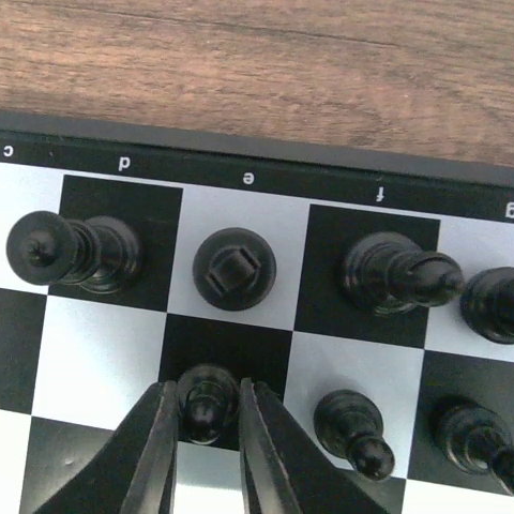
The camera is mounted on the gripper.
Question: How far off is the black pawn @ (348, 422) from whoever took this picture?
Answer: About 3.6 inches

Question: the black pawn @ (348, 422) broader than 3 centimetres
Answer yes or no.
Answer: No

